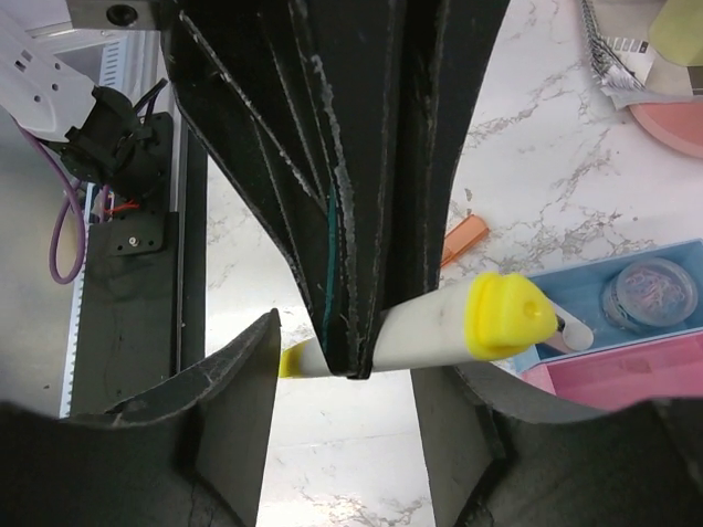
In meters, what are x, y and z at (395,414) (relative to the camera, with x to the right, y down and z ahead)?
(0.043, 0.147, 0.419)

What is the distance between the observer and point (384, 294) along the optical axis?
0.290 ft

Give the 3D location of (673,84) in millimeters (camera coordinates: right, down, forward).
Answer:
(333, -185, 444)

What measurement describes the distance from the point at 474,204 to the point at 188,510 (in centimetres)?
45.3

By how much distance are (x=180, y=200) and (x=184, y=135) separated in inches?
3.81

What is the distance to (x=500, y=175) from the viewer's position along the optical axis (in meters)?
0.484

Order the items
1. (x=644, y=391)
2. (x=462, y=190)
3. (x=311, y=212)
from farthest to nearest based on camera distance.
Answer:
(x=462, y=190), (x=644, y=391), (x=311, y=212)

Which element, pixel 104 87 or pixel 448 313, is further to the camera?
pixel 104 87

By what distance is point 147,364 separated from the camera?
0.468 m

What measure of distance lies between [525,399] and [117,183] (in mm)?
520

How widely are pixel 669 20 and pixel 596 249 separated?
244mm

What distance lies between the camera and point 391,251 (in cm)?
8.4

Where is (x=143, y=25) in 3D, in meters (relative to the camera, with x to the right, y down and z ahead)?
(-0.046, -0.053, 0.095)

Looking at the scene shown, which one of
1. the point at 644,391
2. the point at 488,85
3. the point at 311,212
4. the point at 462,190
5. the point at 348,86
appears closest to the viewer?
the point at 348,86

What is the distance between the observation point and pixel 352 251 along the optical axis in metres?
0.079

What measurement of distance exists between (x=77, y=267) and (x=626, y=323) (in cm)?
54.1

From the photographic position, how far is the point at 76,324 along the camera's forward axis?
49.7 centimetres

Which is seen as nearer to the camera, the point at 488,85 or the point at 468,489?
the point at 468,489

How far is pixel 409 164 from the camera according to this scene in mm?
76

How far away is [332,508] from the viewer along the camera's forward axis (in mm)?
400

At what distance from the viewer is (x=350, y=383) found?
0.434 metres

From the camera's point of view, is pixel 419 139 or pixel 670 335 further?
pixel 670 335

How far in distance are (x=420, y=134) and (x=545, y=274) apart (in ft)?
1.113
